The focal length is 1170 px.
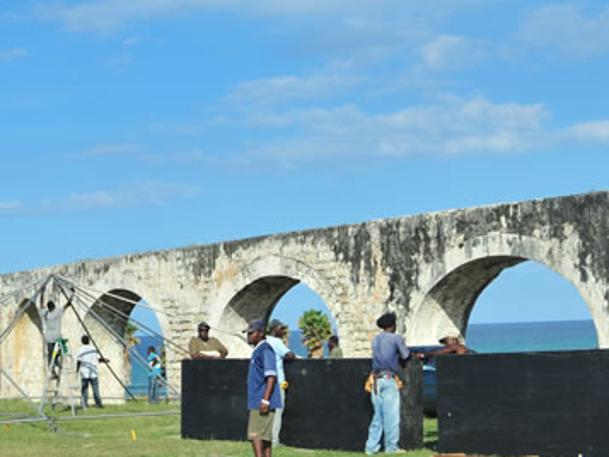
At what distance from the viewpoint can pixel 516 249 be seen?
15841 mm

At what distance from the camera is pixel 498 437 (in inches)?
412

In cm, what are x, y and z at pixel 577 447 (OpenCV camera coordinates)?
(235, 188, 997)

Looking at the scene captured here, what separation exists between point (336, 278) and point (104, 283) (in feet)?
27.2

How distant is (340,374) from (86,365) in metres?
9.40

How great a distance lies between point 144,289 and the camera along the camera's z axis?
23908mm

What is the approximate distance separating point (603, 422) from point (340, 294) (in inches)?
354

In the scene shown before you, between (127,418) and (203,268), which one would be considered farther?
(203,268)

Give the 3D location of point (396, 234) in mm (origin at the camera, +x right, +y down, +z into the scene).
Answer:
(1381, 93, 17565)

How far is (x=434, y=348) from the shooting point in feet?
53.5

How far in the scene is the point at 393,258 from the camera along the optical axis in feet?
57.8

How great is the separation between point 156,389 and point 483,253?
350 inches

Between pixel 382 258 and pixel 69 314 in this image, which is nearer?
pixel 382 258

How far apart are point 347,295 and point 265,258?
2457mm

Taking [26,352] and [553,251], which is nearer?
[553,251]

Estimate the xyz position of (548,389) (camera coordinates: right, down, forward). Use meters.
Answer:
(2.14, 1.42, 10.21)

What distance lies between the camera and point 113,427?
16315 mm

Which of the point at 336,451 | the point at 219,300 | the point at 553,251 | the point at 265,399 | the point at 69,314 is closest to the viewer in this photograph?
the point at 265,399

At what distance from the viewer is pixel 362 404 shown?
38.5ft

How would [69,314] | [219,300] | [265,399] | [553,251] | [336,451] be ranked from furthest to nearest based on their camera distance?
[69,314] → [219,300] → [553,251] → [336,451] → [265,399]

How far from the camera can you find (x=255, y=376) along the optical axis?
9.71 m

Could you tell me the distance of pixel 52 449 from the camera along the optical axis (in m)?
13.1

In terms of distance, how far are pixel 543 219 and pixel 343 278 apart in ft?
13.4
